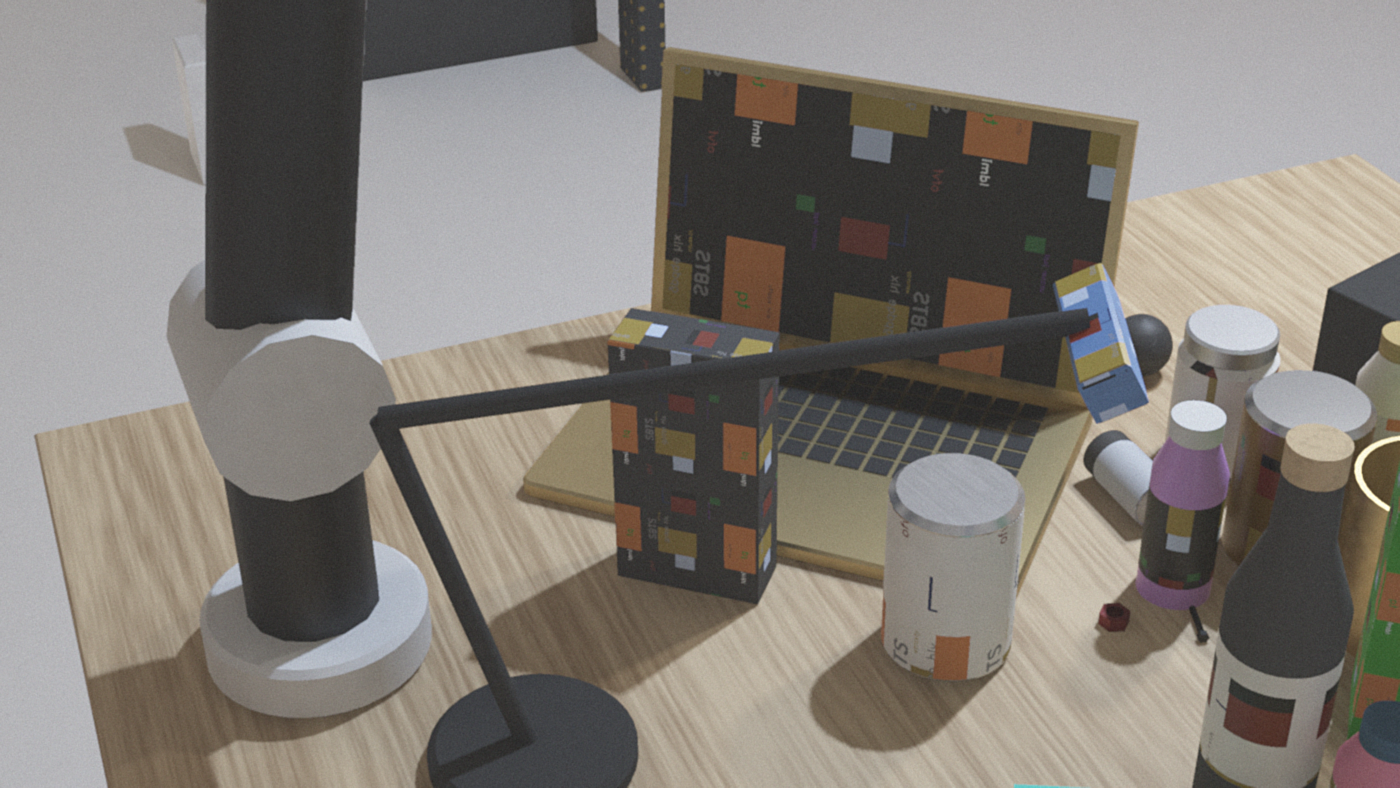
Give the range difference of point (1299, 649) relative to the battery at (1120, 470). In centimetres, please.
-29.9
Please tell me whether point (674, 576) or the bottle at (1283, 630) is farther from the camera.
point (674, 576)
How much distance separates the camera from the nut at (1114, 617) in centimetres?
117.2
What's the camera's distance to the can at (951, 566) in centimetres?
107.7
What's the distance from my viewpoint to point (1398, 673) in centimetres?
104.8
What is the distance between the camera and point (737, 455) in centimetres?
113.0
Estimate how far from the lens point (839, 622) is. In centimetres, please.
117.1
